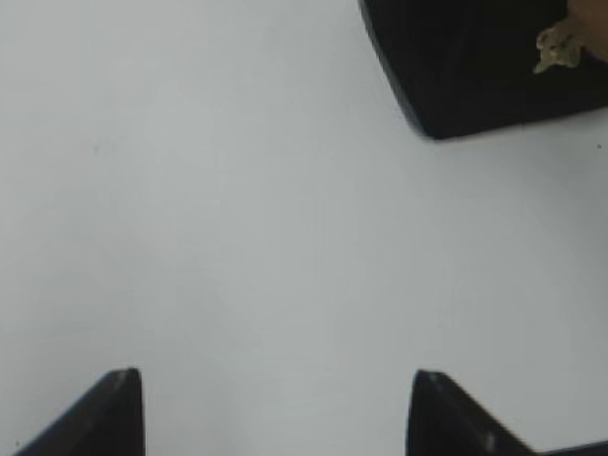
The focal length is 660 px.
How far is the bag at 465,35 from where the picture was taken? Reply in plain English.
Roughly 351 mm from the viewpoint.

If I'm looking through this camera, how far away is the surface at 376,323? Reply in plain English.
Somewhere near 335 mm.

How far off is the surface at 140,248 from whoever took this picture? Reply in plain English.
Its depth is about 344 mm.

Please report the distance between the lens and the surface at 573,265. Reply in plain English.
Approximately 363 mm.

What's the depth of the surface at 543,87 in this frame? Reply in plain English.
Maybe 386 mm.

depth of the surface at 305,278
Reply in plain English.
344 mm, roughly.

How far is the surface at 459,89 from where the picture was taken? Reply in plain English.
Depth: 377 mm.

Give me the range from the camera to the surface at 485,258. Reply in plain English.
The camera is 360 mm from the surface at 485,258.

